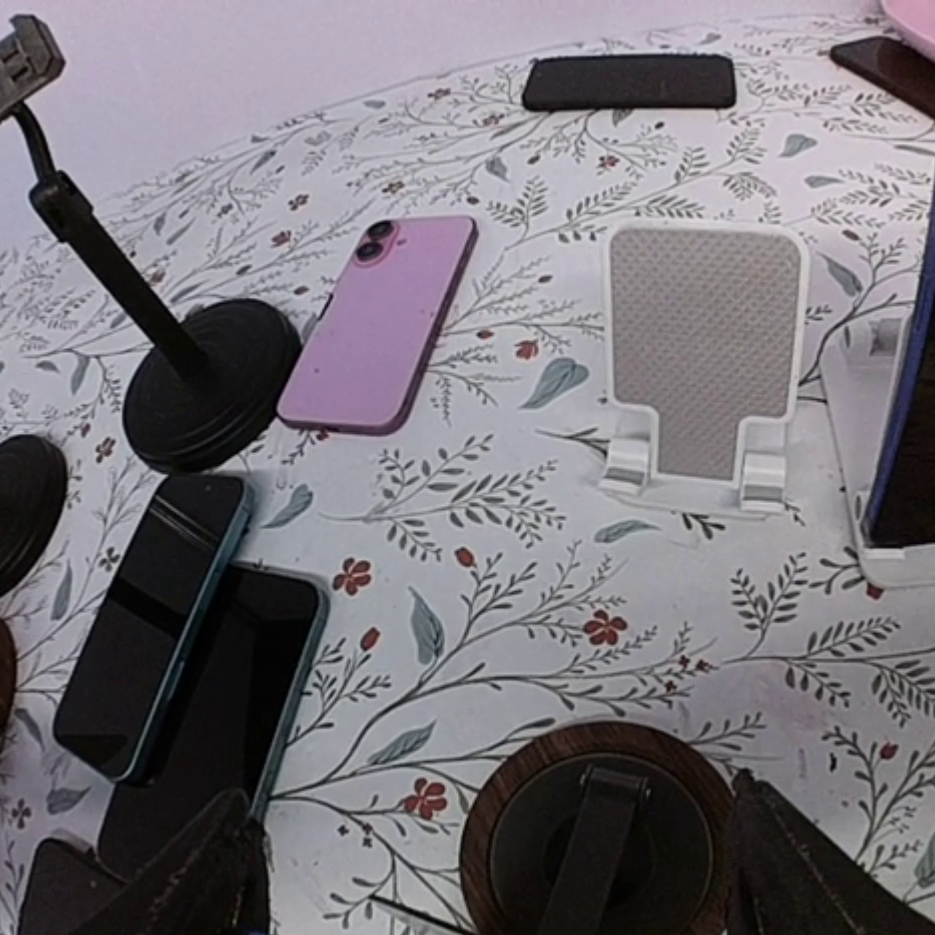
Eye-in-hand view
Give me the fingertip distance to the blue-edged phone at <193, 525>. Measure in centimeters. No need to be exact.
24 centimeters
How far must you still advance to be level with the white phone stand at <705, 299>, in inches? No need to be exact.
6 inches
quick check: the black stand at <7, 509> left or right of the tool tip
left
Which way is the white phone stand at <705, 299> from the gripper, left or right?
right
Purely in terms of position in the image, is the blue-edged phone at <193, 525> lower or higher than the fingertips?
higher
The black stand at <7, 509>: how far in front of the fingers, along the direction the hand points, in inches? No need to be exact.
9 inches
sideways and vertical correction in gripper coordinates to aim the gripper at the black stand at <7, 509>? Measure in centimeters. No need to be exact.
28 centimeters to the left and 7 centimeters down
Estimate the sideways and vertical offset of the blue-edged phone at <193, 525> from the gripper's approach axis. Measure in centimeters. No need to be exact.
13 centimeters to the left and 6 centimeters down
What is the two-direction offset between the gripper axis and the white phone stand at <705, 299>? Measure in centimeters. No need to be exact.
7 centimeters to the right and 5 centimeters up
